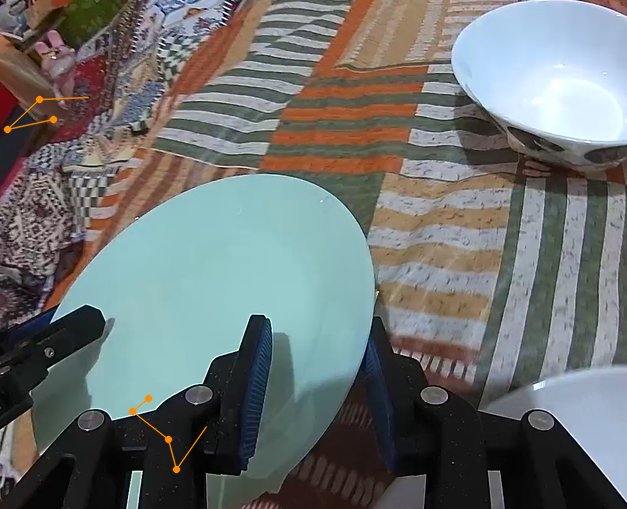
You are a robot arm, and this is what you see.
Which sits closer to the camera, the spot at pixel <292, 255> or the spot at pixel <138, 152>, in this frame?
The spot at pixel <292, 255>.
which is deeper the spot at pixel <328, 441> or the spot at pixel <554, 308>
The spot at pixel <328, 441>.
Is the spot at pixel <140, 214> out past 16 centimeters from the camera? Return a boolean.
True
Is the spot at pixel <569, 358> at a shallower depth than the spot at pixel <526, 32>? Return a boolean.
True
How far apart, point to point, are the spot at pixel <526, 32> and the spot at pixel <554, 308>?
17.8 centimeters.
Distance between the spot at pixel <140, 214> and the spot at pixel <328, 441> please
22.9 centimeters.
